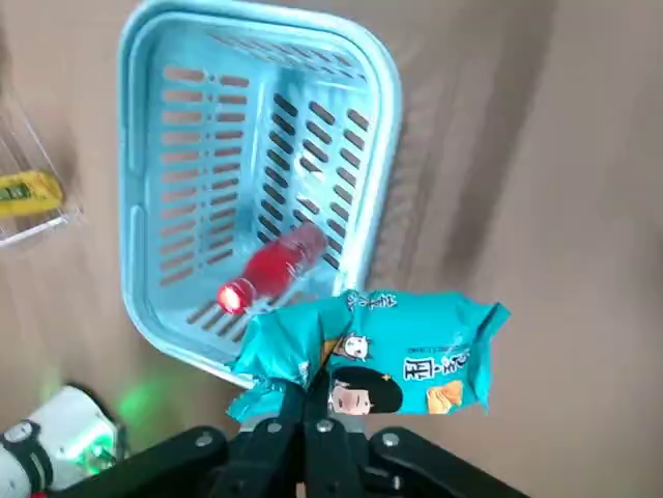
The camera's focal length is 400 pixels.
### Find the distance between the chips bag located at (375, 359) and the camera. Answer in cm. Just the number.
15.0

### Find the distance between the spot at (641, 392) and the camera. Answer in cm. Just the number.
43.1

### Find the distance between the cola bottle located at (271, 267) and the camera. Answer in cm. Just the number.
39.7

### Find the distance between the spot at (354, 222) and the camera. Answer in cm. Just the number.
29.7

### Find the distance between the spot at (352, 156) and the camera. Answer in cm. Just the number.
46.0

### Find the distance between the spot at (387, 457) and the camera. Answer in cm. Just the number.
9.7

